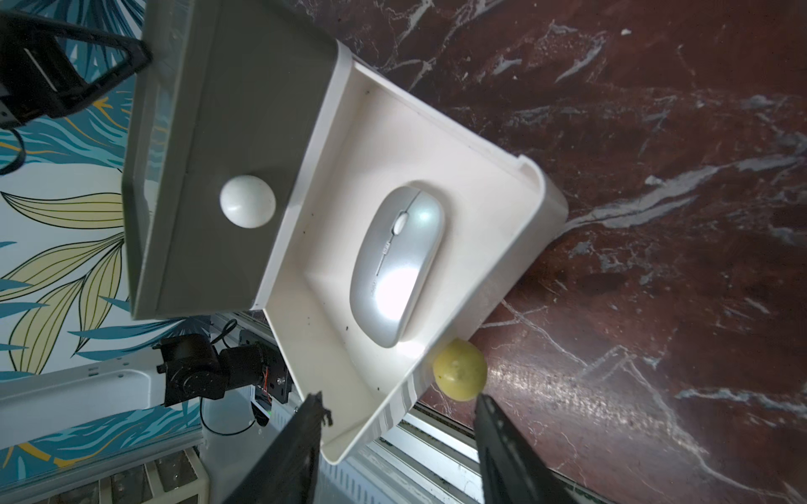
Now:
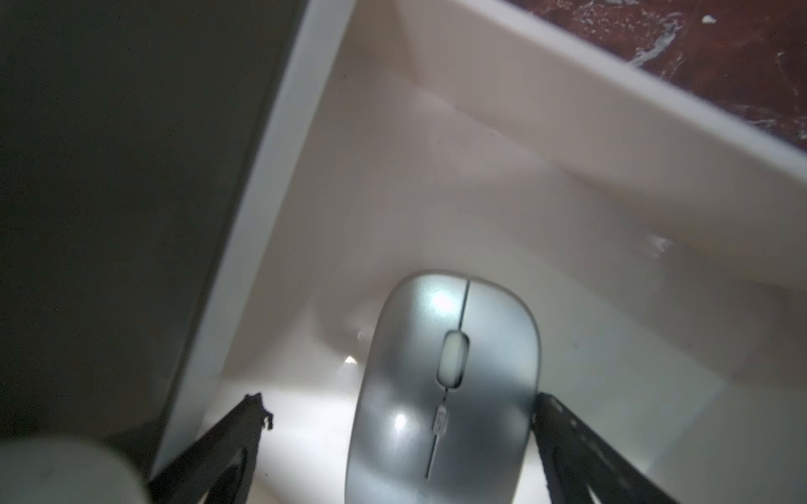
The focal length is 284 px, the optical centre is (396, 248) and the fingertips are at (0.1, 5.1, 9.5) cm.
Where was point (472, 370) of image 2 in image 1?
[408, 225]
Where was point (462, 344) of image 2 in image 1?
[405, 217]
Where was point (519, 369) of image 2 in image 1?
[429, 221]
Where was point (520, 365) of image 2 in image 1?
[429, 219]
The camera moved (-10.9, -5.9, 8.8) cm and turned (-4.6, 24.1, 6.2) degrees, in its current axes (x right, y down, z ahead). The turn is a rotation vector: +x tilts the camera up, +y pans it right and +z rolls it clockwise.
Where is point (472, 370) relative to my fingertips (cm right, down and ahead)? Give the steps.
In image 1: (408, 225)
Lens distortion: small
With the camera's turn undone = (408, 225) rotated by (4.6, -24.1, -6.2) degrees = (278, 205)
Disparity in x = 278 - 472 = -194 px
Pixels from centre = 278 - 396 = -118 px
Depth = (focal length * move right - pixels from centre * move ahead) / disparity = (284 * (-10.9) - (-118) * 8.8) / (-194) = (-3095.6 - (-1038.4)) / (-194) = -2057.2 / (-194) = 10.6 cm
Right of the camera ≈ 2.8 cm
Down from the camera ≈ 4.3 cm
Offset = (right, down, depth) - fingertips = (2.8, 4.3, 10.6) - (0.1, 5.1, 9.5) = (2.7, -0.8, 1.1) cm
Would closing now pinch that exact spot? maybe
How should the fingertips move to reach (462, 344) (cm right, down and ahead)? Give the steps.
In image 1: (405, 217)
Lens distortion: small
With the camera's turn undone = (405, 217) rotated by (4.6, -24.1, -6.2) degrees = (274, 196)
Disparity in x = 274 - 462 = -188 px
Pixels from centre = 274 - 396 = -122 px
Depth = (focal length * move right - pixels from centre * move ahead) / disparity = (284 * (-10.9) - (-122) * 8.8) / (-188) = (-3095.6 - (-1073.6)) / (-188) = -2022 / (-188) = 10.8 cm
Right of the camera ≈ 2.5 cm
Down from the camera ≈ 3.4 cm
Offset = (right, down, depth) - fingertips = (2.5, 3.4, 10.8) - (0.1, 5.1, 9.5) = (2.4, -1.7, 1.3) cm
Would closing now pinch that exact spot? no
